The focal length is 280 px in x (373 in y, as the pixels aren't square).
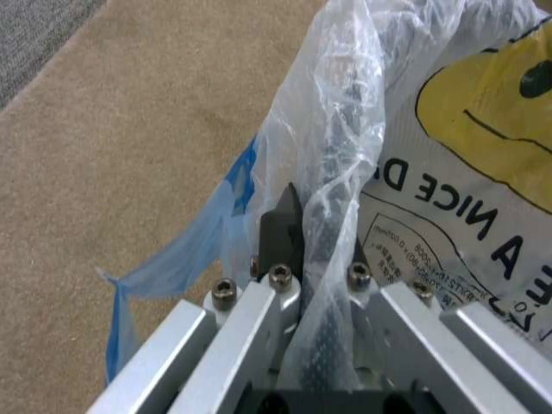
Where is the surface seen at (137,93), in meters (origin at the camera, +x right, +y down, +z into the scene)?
(-0.218, -0.137, 0.438)

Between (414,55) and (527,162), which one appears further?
(527,162)

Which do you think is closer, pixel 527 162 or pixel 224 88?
pixel 527 162

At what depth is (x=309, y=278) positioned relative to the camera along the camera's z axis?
0.105m

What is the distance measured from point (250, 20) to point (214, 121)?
0.203 metres

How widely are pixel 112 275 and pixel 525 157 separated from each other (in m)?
0.411

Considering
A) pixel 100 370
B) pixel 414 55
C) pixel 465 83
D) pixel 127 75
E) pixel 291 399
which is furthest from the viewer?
pixel 127 75

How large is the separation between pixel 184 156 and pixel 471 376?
419mm

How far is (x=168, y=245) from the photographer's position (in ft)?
1.202

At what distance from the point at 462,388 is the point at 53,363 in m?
0.394

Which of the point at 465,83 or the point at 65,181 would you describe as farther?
the point at 65,181

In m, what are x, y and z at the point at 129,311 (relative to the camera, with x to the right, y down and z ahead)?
(-0.182, 0.094, 0.346)

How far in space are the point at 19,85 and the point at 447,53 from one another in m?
0.521

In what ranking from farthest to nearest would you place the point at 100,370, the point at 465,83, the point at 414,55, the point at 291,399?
the point at 100,370 → the point at 465,83 → the point at 414,55 → the point at 291,399

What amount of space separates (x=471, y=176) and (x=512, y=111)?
38 millimetres

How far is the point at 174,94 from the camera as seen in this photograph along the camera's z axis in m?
0.456

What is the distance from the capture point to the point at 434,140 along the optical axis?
0.185 m

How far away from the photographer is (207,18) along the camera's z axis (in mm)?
526

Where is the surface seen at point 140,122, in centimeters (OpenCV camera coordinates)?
(-20.8, -10.0, 42.5)

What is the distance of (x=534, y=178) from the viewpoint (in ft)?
0.569

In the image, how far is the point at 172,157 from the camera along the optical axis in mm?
423

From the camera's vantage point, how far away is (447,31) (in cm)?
12.3

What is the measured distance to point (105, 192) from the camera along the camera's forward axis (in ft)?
1.248
